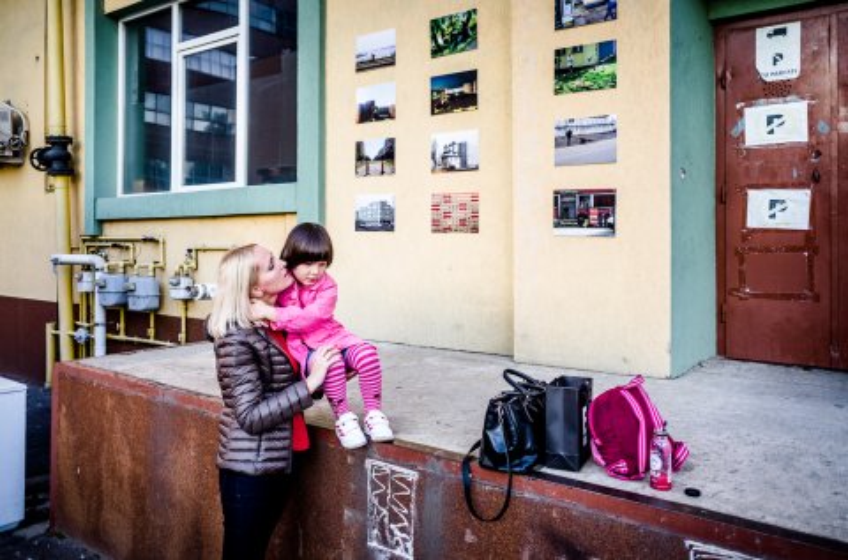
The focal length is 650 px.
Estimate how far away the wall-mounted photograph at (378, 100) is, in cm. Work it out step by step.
Edges: (376, 84), (376, 121)
Actual size: about 27.4 cm
Apparent size = 121 - 84 = 37 px
Distance = focal length * actual size / apparent size = 650 * 27.4 / 37 = 481.4 cm
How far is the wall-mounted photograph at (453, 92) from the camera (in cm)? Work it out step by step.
Edges: (430, 91), (477, 91)
Actual size: about 32.4 cm
Apparent size = 477 - 430 = 47 px
Distance = focal length * actual size / apparent size = 650 * 32.4 / 47 = 448.1 cm
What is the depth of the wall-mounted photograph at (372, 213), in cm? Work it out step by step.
Edges: (354, 213), (395, 213)
Actual size: about 30.0 cm
Apparent size = 395 - 354 = 41 px
Distance = focal length * actual size / apparent size = 650 * 30.0 / 41 = 475.6 cm
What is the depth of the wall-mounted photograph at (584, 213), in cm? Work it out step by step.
Edges: (552, 212), (616, 212)
Actual size: about 36.0 cm
Apparent size = 616 - 552 = 64 px
Distance = focal length * actual size / apparent size = 650 * 36.0 / 64 = 365.6 cm
